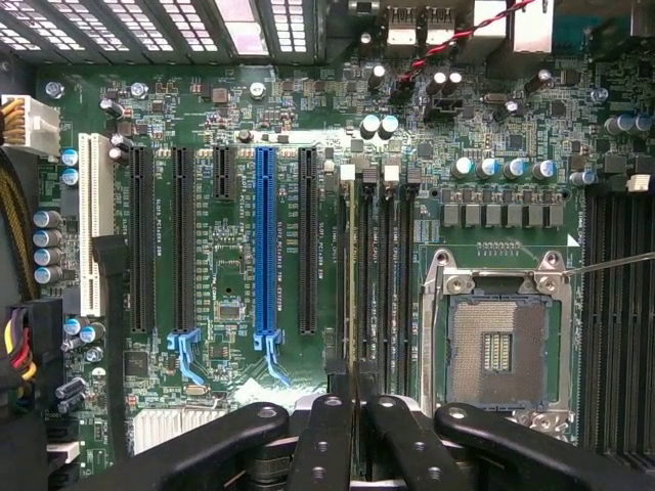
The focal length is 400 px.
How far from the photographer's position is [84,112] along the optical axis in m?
0.198

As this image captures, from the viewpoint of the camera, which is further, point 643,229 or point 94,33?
point 643,229

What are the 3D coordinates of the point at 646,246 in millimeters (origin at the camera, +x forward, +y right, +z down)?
(200, 161, -2)

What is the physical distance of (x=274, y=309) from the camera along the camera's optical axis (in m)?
0.198

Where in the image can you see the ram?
(353,266)

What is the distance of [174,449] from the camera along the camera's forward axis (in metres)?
0.083

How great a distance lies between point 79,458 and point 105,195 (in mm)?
136

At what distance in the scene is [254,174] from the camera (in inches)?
7.85

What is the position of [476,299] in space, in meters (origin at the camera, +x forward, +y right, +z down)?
(0.200, 0.075, 0.024)

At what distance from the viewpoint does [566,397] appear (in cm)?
20.3

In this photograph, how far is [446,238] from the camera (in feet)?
0.660

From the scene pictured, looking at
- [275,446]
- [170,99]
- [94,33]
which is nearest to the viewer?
[275,446]

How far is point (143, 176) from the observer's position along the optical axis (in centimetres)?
19.4

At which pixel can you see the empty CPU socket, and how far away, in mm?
(496, 349), 203 mm

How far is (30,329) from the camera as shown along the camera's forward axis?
0.179 metres

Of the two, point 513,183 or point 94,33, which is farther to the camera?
point 513,183

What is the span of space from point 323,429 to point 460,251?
0.134 meters

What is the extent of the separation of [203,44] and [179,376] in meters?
0.160

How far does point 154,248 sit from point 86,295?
0.121 feet
